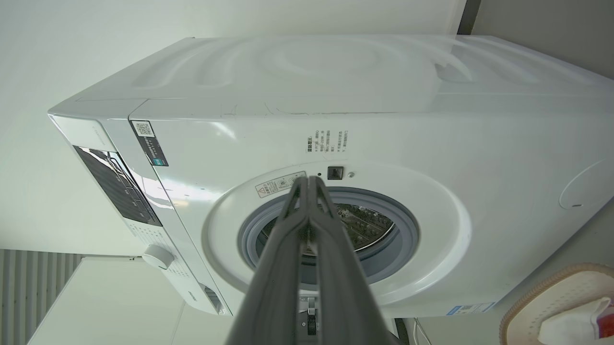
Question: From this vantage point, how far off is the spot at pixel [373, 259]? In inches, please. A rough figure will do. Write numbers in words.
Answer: Twenty-two inches

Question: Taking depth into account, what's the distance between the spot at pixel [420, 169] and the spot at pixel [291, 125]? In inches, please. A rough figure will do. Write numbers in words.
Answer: Seven inches

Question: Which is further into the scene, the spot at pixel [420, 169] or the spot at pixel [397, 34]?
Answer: The spot at pixel [397, 34]

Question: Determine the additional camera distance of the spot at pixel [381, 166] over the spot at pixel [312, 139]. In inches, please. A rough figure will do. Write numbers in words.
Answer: Two inches

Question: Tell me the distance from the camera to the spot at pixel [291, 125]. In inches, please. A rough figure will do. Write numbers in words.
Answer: Ten inches

